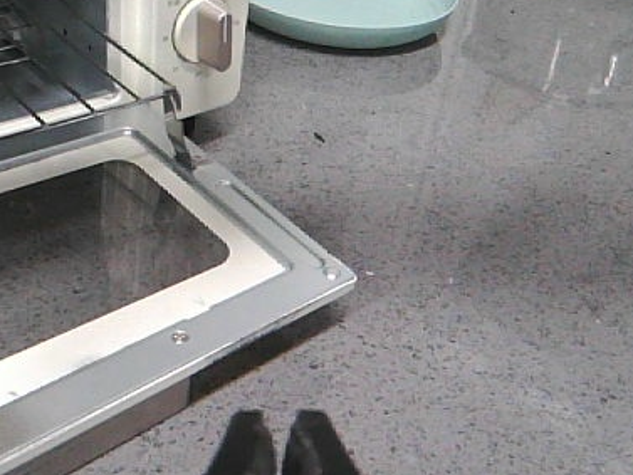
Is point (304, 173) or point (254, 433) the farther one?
point (304, 173)

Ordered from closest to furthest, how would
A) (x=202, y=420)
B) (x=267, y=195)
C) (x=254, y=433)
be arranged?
(x=254, y=433)
(x=202, y=420)
(x=267, y=195)

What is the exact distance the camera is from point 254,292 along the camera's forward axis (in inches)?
12.90

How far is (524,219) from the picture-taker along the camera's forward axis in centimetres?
46.1

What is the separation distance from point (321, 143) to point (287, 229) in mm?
149

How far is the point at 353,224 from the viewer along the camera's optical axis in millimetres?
437

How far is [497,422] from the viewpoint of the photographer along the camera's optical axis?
0.337 meters

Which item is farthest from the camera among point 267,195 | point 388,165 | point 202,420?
point 388,165

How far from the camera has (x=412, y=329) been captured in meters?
0.376

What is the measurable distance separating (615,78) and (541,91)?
72 mm

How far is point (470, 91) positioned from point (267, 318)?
32.4 cm

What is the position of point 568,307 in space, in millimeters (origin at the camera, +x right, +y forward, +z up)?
(120, 402, -34)

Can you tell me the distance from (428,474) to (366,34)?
1.199 feet

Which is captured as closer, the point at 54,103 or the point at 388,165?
the point at 54,103

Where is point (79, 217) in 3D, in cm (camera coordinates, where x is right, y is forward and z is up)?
(-11.7, 40.5, 1.0)

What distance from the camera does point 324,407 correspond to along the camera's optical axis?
33.1cm

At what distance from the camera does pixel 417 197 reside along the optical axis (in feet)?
1.526

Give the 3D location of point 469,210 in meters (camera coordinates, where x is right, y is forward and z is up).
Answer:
(0.084, 0.461, 0.015)

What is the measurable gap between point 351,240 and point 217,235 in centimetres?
9.2

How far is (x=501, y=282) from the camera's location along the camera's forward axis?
16.21 inches

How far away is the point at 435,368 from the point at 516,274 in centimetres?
8.8

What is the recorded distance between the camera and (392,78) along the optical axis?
0.587 metres

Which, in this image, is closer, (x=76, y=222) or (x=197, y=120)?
(x=76, y=222)
